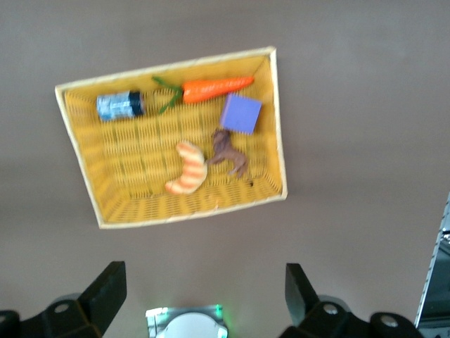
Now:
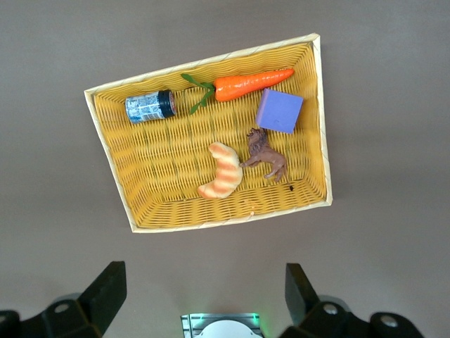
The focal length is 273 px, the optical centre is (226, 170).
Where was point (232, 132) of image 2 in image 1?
[198, 132]
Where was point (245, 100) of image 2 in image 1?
[210, 103]
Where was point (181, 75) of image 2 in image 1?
[152, 78]
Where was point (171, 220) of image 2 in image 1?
[139, 215]
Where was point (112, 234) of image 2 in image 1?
[77, 232]
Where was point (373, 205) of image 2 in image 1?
[322, 200]
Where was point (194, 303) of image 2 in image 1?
[159, 298]
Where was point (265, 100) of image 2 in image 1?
[228, 103]
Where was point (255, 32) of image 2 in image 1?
[220, 42]
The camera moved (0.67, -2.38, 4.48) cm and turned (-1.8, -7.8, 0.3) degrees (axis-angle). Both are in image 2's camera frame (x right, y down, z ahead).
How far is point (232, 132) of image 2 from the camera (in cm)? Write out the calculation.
Same point in image 1: (198, 132)
Lens distortion: small
With the camera's turn undone = (198, 132) rotated by (1.8, 7.8, -0.3) degrees = (235, 123)
Disparity in y = 123 - 132 = -9 px, too small to triangulate
Estimated depth ≈ 52.3 cm
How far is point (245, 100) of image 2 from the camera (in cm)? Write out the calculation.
Same point in image 1: (210, 103)
Lens distortion: small
With the camera's turn undone = (210, 103) rotated by (1.8, 7.8, -0.3) degrees = (247, 94)
Disparity in y = 94 - 100 = -6 px, too small to triangulate
Estimated depth ≈ 50.2 cm
